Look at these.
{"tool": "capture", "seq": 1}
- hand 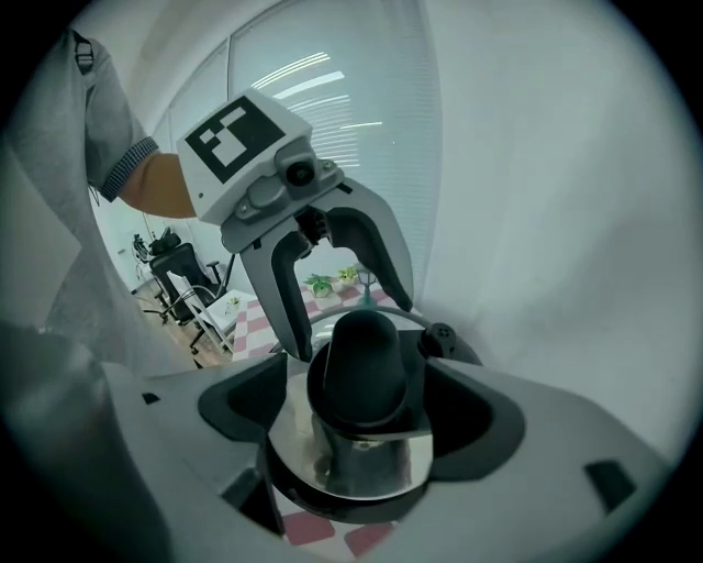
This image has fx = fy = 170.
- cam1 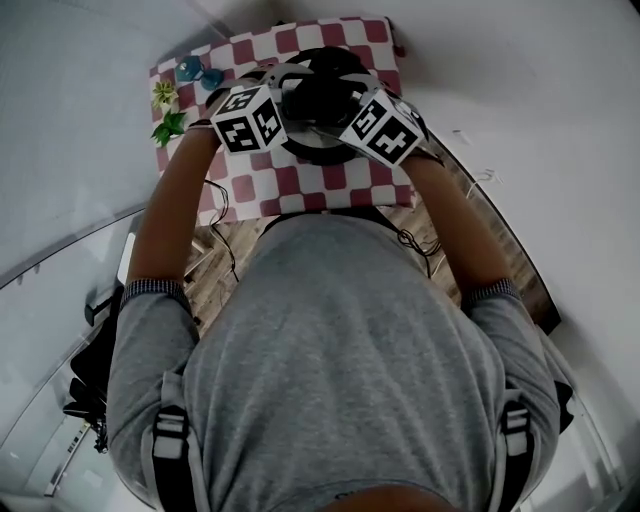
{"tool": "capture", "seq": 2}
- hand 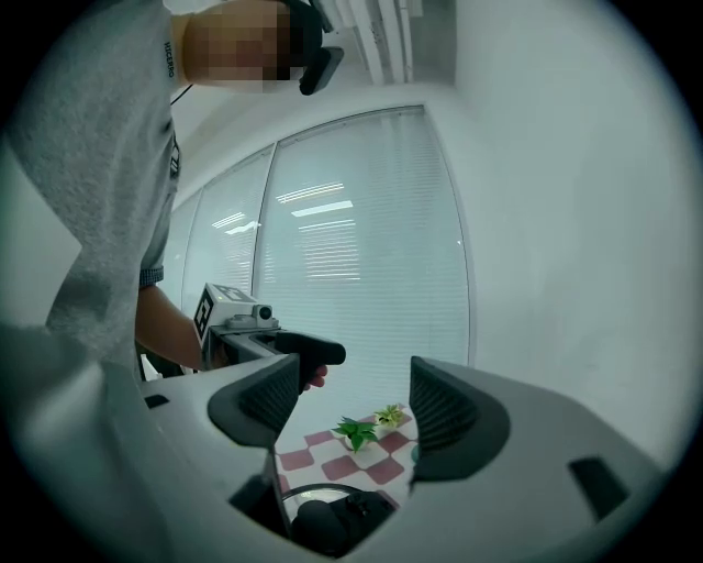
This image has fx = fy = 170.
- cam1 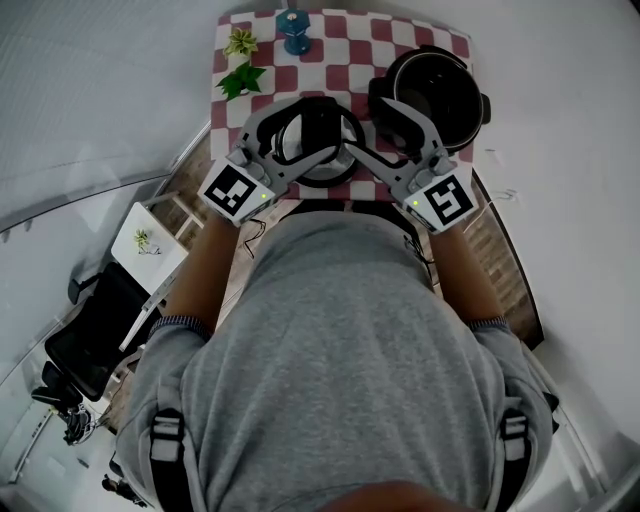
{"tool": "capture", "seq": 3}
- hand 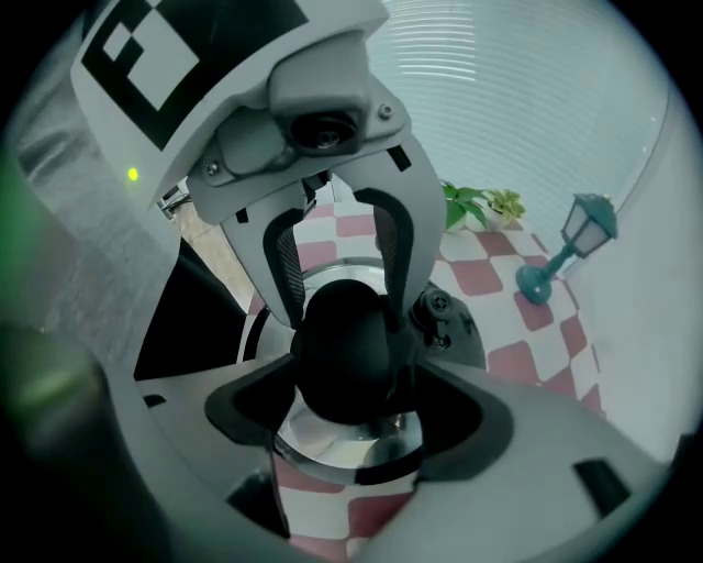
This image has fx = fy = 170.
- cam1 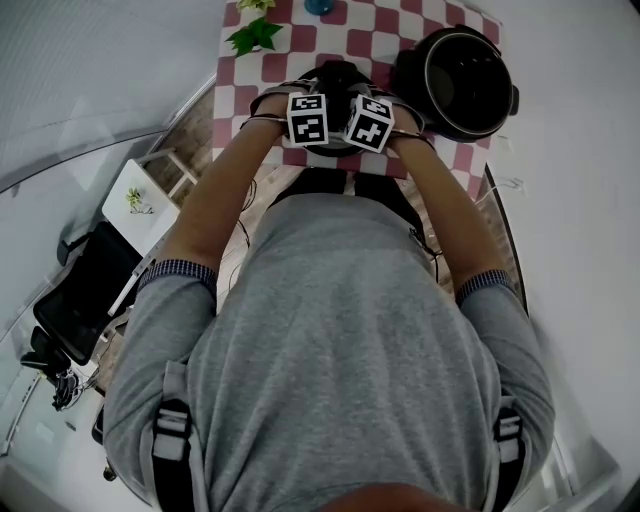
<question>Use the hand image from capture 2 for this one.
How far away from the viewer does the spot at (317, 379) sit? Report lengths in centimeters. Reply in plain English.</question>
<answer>19 cm from the camera.</answer>
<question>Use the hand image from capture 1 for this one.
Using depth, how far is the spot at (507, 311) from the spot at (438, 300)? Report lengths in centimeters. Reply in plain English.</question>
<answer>Close to 32 cm.</answer>
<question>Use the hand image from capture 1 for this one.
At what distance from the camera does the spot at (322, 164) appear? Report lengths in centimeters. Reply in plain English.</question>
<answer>Around 12 cm.</answer>
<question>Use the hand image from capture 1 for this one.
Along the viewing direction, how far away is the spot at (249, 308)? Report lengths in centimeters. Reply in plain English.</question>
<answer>Maybe 58 cm.</answer>
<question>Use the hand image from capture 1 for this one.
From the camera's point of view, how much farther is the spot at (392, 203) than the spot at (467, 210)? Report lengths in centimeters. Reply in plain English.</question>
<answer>Just about 11 cm.</answer>
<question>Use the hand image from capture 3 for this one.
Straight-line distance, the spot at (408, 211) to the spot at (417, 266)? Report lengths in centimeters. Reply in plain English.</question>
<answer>roughly 4 cm</answer>
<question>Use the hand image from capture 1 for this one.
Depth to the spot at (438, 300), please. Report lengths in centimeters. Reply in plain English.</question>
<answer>Estimated at 75 cm.</answer>
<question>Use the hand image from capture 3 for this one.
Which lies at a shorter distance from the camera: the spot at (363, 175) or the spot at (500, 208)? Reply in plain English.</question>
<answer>The spot at (363, 175) is nearer the lens.</answer>
